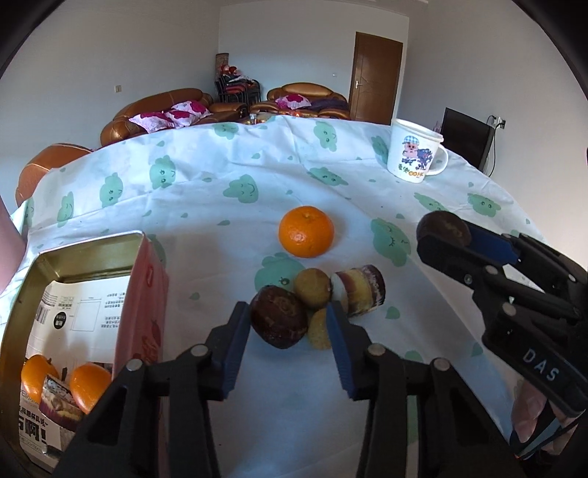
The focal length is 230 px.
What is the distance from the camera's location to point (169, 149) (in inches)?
11.47

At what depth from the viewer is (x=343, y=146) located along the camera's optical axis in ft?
1.226

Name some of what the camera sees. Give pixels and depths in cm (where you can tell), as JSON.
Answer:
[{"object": "small yellowish fruit", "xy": [321, 328]}, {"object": "glossy orange", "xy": [306, 231], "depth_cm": 17.7}, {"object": "white cartoon mug", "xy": [415, 151], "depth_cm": 29.8}, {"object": "layered cake cup", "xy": [362, 294], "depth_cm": 13.5}, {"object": "pink tin", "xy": [142, 294], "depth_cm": 11.4}]

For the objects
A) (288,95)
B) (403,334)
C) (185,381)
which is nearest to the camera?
(185,381)

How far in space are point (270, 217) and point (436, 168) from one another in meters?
0.347

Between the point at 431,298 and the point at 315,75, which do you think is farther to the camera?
the point at 315,75

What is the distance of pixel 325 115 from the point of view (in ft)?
9.283

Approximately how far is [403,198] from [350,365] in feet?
0.943

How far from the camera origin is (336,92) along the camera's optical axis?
328.9cm

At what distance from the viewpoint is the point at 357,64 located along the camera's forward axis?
111.78 inches

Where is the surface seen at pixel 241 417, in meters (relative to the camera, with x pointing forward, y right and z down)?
(0.100, -0.026, 0.094)

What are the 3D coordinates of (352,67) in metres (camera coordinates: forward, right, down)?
(2.887, 1.170, -3.308)

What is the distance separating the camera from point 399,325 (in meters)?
0.148

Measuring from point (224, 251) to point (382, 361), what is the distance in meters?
0.161

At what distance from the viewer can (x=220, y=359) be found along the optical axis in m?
0.071

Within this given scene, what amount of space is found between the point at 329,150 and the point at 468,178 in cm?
28.0

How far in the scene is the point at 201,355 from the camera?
0.231 feet

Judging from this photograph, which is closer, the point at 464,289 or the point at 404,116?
the point at 464,289
